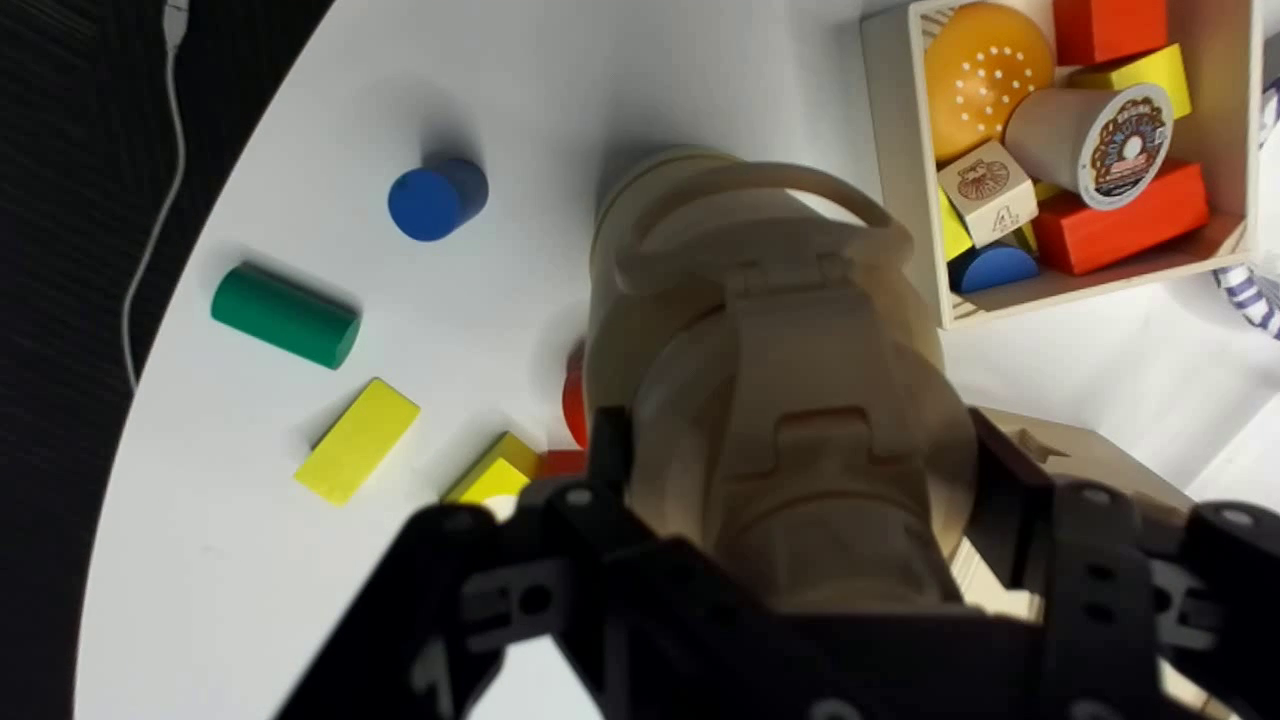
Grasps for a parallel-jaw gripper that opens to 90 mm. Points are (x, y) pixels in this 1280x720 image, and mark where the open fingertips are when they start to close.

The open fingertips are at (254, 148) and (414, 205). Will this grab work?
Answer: No

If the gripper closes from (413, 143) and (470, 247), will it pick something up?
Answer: Yes

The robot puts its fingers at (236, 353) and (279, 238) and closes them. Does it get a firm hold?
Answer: Yes

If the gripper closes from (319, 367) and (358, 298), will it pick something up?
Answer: Yes

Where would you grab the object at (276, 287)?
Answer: [[279, 354], [307, 271]]

